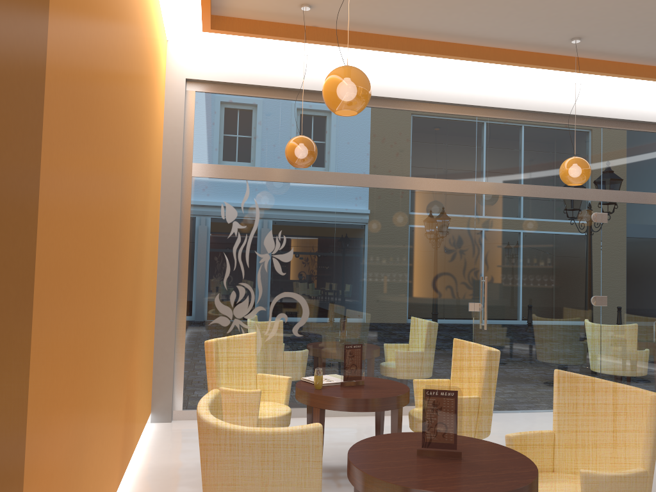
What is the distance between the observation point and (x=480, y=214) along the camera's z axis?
6533 millimetres

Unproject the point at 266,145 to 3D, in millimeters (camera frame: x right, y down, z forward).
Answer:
(-655, -1073, 6078)

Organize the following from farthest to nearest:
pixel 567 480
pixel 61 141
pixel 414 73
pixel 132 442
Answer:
pixel 414 73 → pixel 132 442 → pixel 567 480 → pixel 61 141

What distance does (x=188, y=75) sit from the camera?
5858 millimetres

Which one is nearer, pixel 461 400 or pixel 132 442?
pixel 461 400

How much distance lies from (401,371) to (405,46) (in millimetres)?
3476

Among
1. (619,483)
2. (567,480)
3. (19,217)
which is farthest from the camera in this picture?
(567,480)

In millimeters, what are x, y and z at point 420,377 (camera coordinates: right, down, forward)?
(1028, 1462, 6311)

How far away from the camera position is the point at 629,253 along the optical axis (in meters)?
6.90

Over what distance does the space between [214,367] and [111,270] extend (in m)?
1.34

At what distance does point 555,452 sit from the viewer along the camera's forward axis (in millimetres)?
3196

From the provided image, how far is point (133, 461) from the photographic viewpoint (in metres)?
4.50

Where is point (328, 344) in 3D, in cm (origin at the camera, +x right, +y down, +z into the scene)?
(1, 107, 612)

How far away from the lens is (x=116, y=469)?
11.7 feet

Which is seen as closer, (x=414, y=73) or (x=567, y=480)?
(x=567, y=480)

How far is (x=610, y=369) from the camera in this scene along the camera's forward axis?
22.3ft

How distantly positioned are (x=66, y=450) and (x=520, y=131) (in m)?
5.92

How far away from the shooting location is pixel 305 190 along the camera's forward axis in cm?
614

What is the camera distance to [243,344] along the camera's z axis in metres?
4.77

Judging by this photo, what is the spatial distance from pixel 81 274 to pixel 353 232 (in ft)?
13.3

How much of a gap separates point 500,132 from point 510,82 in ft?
1.89

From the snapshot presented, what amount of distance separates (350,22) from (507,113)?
2247mm

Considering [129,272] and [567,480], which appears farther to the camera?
[129,272]
